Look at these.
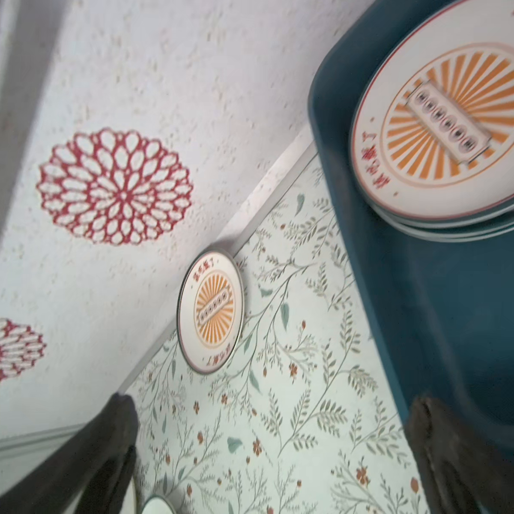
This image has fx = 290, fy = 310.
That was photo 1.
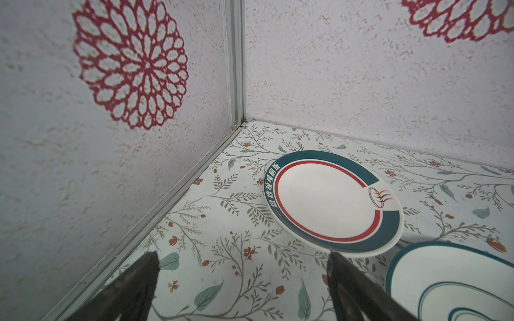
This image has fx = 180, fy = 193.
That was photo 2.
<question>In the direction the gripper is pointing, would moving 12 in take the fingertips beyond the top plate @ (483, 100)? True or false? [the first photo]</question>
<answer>True</answer>
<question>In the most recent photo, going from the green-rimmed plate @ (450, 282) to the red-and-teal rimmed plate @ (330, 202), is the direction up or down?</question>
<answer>Up</answer>
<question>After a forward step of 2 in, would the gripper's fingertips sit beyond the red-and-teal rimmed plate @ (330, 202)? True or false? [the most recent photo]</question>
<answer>False</answer>
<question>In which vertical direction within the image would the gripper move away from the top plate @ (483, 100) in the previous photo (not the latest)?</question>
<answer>Down</answer>
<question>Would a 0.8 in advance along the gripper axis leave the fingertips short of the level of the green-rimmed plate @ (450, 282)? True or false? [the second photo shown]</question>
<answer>True</answer>
